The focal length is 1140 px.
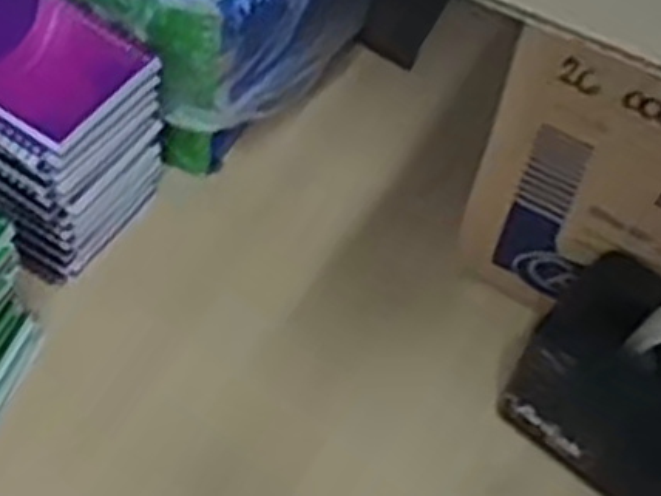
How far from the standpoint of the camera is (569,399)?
60.2 centimetres

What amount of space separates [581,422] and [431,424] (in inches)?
4.87

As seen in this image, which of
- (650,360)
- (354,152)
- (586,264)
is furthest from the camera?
(354,152)

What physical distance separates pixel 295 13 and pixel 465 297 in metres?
0.20

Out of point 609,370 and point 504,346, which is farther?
point 504,346

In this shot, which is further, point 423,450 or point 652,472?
point 423,450

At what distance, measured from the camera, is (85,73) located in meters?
0.60

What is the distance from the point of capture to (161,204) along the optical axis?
744 millimetres

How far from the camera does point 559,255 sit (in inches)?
25.90

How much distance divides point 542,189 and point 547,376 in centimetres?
10.2

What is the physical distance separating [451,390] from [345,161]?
0.516ft

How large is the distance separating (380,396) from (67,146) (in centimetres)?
25.2

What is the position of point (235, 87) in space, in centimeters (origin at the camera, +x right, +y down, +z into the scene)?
(-5.7, -9.6, 68.4)

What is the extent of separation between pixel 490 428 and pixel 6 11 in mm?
378

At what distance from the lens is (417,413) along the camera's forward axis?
70.7cm

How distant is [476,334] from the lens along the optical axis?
28.07 inches

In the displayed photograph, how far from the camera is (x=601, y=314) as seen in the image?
588mm

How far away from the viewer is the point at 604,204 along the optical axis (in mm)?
610

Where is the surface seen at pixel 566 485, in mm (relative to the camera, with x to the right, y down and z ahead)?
(130, 132, 638)

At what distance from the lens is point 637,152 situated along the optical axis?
573mm

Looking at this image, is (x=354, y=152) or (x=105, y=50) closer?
(x=105, y=50)

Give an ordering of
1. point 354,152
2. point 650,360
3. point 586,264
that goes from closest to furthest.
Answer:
1. point 650,360
2. point 586,264
3. point 354,152

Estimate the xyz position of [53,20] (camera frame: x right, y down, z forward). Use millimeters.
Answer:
(-153, -126, 626)
